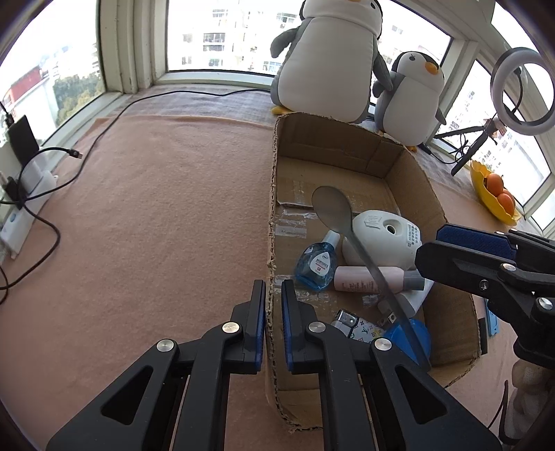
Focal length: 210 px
Give me the depth of the spot at (145, 82). In cm, please. Return JSON.
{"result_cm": 33.8}

How far does the camera sit from the spot at (245, 52)? In cm, please. Return JSON.
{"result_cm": 34.8}

The spot at (424, 154) and the spot at (272, 234): which is further from the camera? Return JSON.
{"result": "spot at (424, 154)"}

Estimate the camera's range to the spot at (126, 118). In cm, please. Return JSON.
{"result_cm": 27.3}

Say the depth of the spot at (362, 229). In cm, please. Return JSON.
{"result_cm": 15.7}

Estimate depth: the spot at (323, 174). In cm, please. Return JSON.
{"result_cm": 24.1}

How far does the spot at (424, 154) sit from the spot at (272, 234)? In cm, please. Return JSON.
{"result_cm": 46.3}

